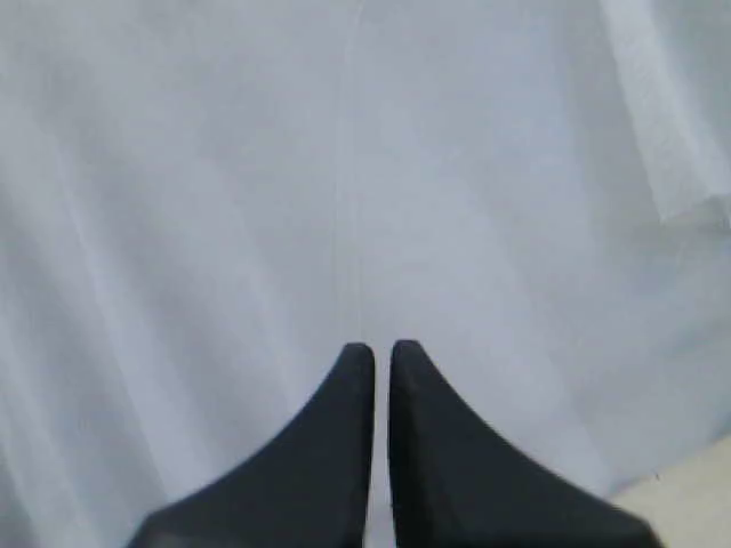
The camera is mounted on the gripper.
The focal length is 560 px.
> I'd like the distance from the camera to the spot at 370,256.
71.3 centimetres
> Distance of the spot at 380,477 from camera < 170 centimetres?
yes
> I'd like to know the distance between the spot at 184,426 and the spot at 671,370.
60.6 centimetres
